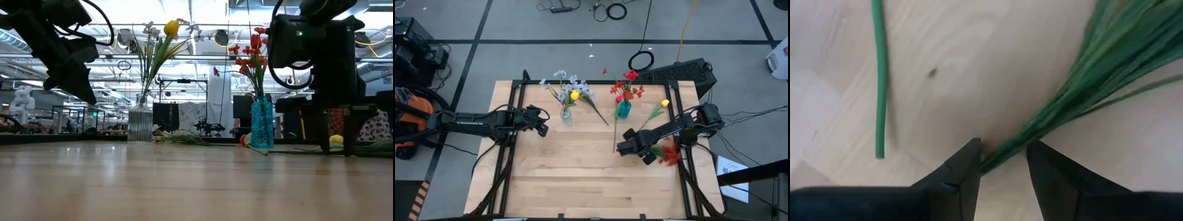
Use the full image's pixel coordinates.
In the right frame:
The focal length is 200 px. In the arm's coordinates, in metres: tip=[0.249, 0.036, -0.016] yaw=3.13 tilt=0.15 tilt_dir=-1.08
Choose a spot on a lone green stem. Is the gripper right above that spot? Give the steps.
Lone green stem: at (881, 80)
Where the gripper would land: (1006, 144)
Error right in the picture ≈ -0.065 m
Error up in the picture ≈ 0.034 m
Picture right, in the arm's axes = (cos(yaw), sin(yaw)) = (cos(3.13), sin(3.13)) = (-1.000, 0.012)
Picture up, in the arm's axes = (-sin(yaw), cos(yaw)) = (-0.012, -1.000)
Move = error right × picture right + error up × picture up = -0.065 × (-1.000, 0.012) + 0.034 × (-0.012, -1.000) = (0.065, -0.035) m
Goal = tip + move = (0.249, 0.036) + (0.065, -0.035) = (0.314, 0.001) m
Length of the move = √(0.065² + (-0.035)²) = 0.074 m
Lined up (within 0.02 m)? 0.074 ≥ 0.02, so no
